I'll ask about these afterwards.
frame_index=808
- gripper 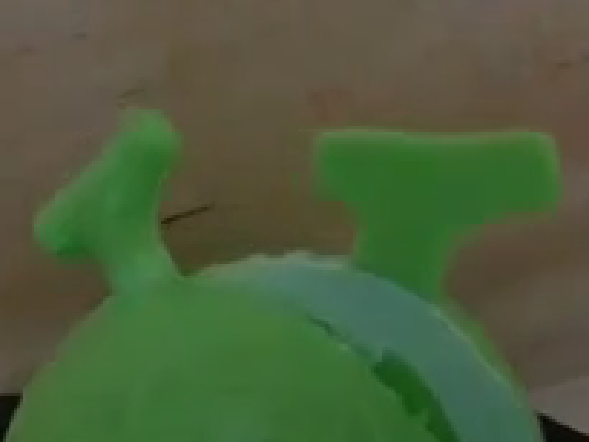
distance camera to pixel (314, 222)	103 millimetres.
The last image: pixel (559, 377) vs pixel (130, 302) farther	Pixel (559, 377).
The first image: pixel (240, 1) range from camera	95 millimetres.
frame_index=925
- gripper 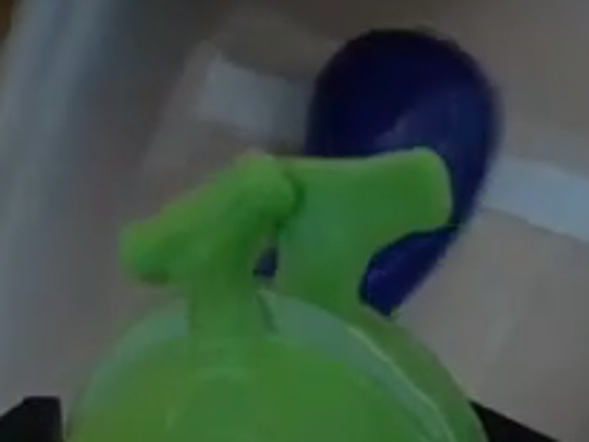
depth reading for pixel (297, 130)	191 millimetres.
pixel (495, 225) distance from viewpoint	201 millimetres.
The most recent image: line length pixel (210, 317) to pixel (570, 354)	140 millimetres.
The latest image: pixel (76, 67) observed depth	125 millimetres.
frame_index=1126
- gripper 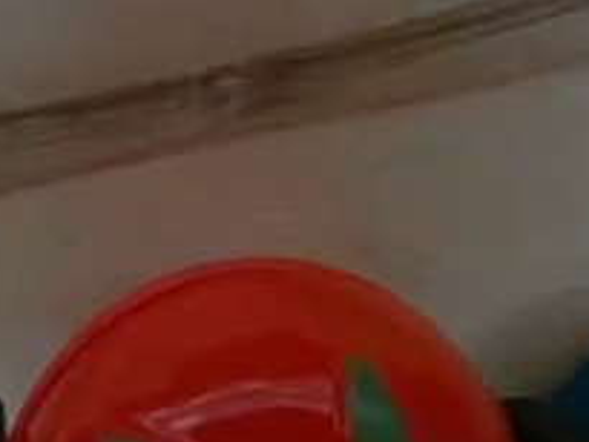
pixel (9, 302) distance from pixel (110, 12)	39 millimetres.
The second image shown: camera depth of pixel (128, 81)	183 millimetres.
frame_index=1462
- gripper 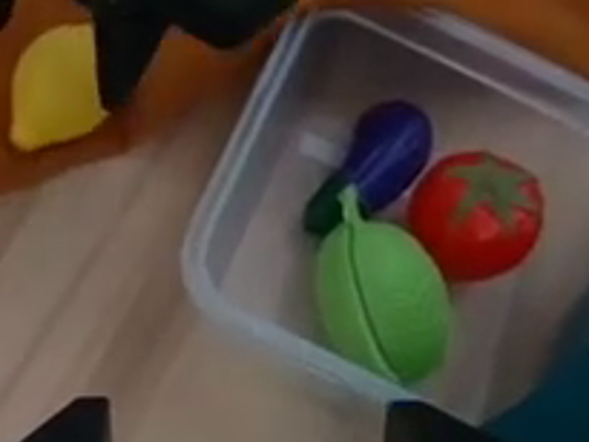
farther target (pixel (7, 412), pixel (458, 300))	Pixel (458, 300).
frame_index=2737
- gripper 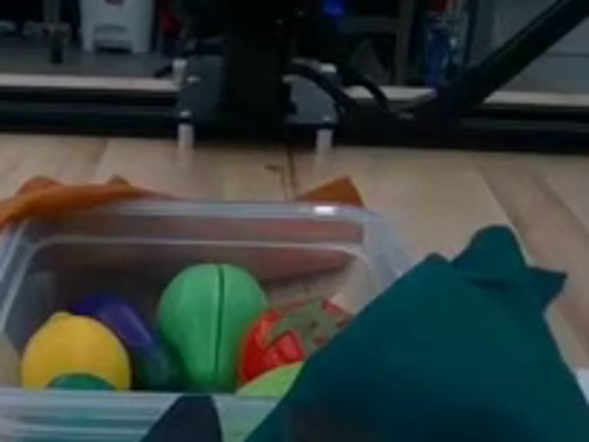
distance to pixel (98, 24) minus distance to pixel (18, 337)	4190 millimetres.
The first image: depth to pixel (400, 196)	87 millimetres.
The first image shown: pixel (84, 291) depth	102 millimetres.
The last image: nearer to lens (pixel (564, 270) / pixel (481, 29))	Pixel (564, 270).
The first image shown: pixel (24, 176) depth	98 millimetres.
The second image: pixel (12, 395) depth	177 millimetres.
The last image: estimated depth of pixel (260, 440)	261 millimetres.
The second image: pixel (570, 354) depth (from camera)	205 millimetres.
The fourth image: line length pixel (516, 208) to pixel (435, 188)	33 millimetres.
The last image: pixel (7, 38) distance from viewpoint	4905 millimetres.
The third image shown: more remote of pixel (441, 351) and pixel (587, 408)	Pixel (587, 408).
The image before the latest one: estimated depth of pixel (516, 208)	399 millimetres.
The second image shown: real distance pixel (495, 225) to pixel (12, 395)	105 millimetres.
